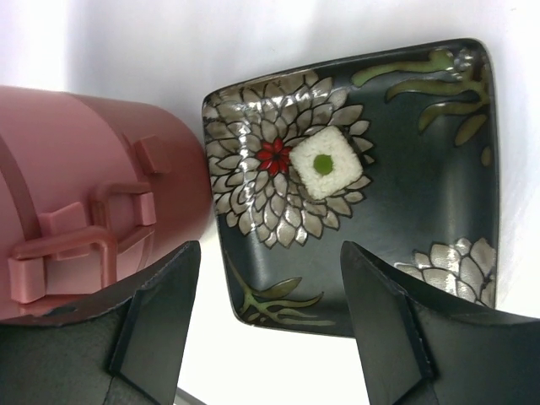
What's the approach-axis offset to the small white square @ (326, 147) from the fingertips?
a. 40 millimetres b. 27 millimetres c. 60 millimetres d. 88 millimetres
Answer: d.
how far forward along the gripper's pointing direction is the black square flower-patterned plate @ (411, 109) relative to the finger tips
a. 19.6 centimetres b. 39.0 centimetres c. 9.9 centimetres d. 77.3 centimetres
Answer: c.
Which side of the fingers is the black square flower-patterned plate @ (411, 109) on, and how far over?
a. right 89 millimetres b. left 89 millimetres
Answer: a.
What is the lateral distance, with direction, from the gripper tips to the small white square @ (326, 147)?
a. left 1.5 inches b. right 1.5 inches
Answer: b.
